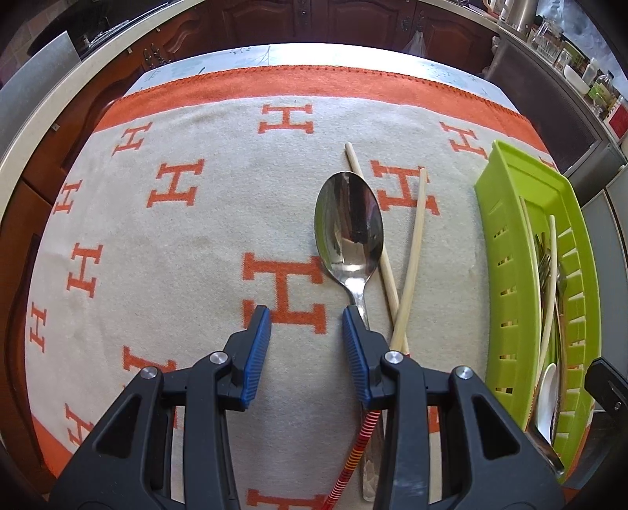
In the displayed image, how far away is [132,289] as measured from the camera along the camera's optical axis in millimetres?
132

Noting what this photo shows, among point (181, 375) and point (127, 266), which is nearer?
point (181, 375)

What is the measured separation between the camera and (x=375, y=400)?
6.4 centimetres

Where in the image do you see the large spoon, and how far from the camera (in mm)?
(349, 232), 130 mm

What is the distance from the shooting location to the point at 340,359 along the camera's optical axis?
0.390ft

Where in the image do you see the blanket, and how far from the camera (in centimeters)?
(157, 243), 14.5 centimeters

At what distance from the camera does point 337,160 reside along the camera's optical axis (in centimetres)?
17.0

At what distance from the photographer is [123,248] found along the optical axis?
0.471 feet

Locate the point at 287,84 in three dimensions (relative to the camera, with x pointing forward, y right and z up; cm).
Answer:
(21.4, -2.2, 17.1)

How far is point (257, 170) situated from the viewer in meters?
0.166

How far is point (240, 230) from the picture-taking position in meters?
0.148

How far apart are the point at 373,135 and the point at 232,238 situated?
137 millimetres

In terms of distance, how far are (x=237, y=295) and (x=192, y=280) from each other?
0.032 m

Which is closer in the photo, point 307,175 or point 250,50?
point 307,175

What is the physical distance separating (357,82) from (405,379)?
270 millimetres

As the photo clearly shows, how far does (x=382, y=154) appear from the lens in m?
0.173

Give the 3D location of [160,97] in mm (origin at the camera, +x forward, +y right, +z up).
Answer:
(222, -188, 191)

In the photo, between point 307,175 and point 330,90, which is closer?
point 307,175

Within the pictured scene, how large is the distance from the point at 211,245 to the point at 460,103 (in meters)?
0.313
